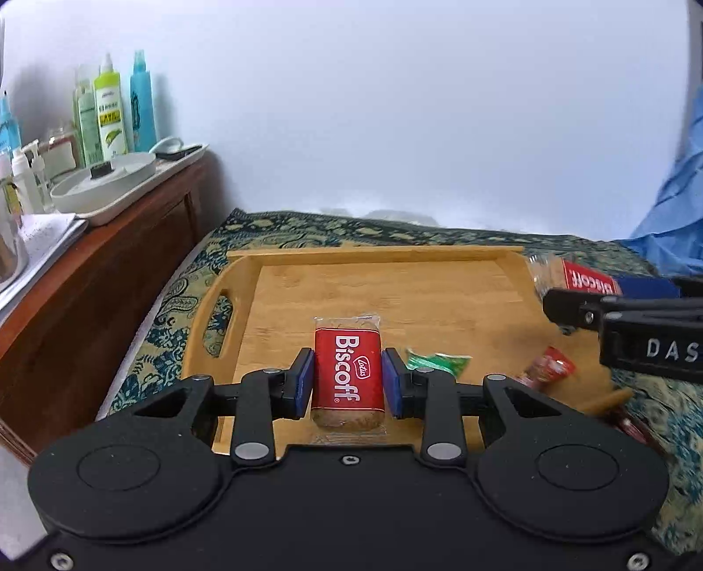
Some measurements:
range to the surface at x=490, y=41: 0.396 metres
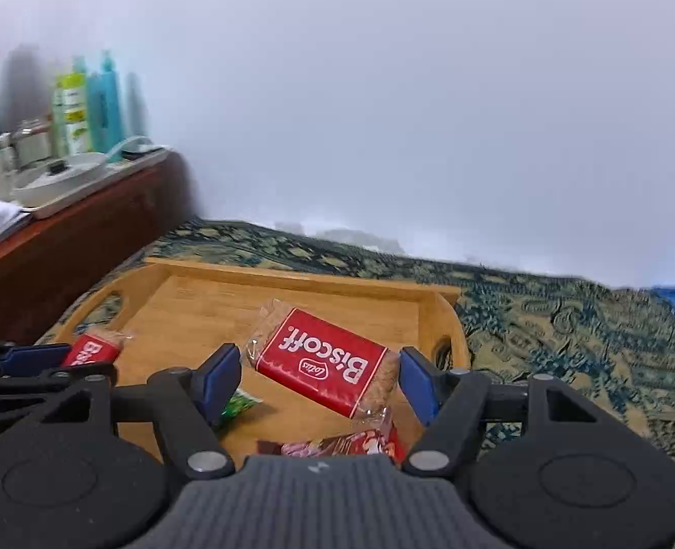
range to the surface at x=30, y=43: 0.568 metres
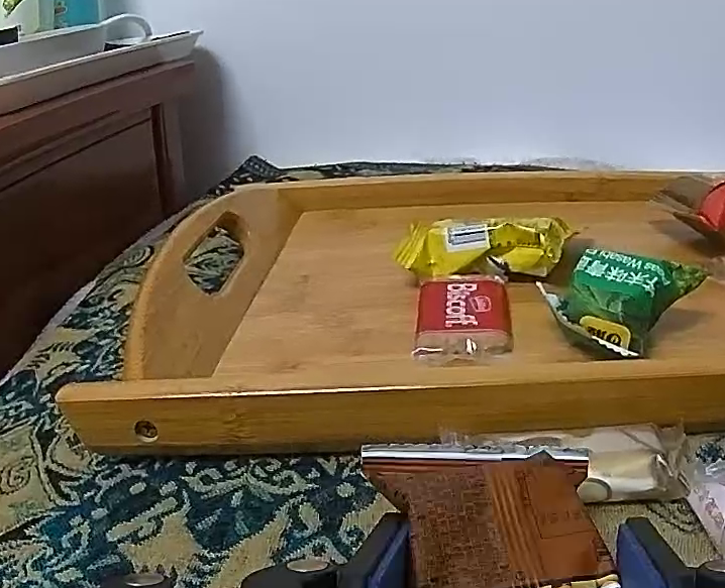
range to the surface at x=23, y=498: 0.237 metres
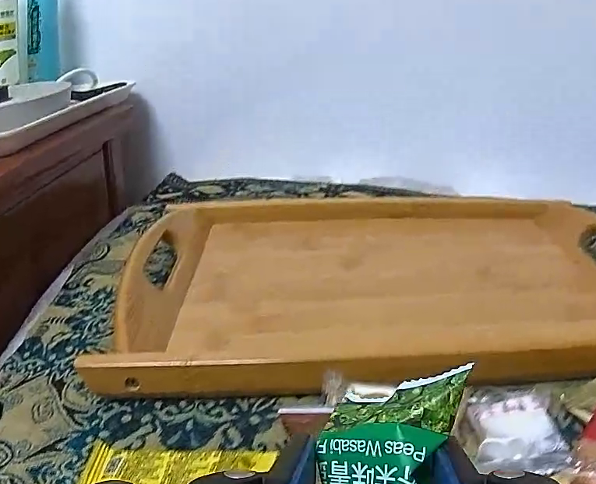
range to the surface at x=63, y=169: 0.520 metres
